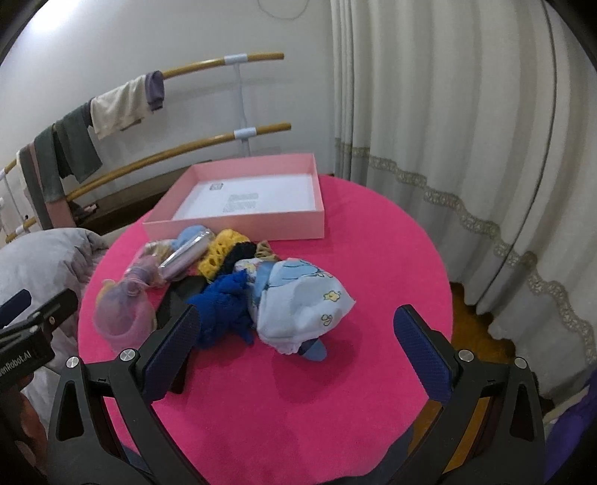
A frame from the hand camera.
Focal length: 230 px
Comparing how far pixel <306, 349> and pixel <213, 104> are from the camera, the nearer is pixel <306, 349>.
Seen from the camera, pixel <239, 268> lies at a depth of 24.6 centimetres.
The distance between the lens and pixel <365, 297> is 25.3 centimetres.
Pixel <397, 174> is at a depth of 120.3 centimetres.
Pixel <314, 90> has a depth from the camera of 152.6 centimetres.
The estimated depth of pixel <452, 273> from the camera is 102.4 centimetres.
